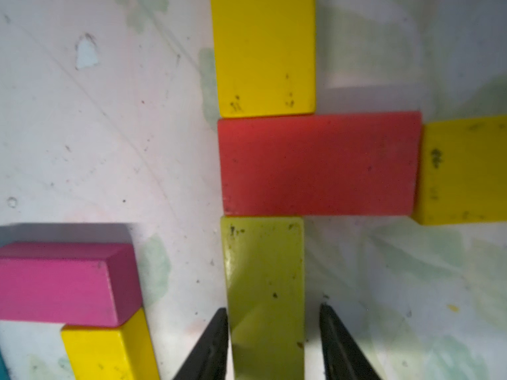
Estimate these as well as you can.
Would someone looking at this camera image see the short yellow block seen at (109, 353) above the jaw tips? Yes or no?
No
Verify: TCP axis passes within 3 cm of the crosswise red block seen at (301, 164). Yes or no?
No
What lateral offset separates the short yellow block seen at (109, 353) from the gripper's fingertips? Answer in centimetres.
left by 6.7
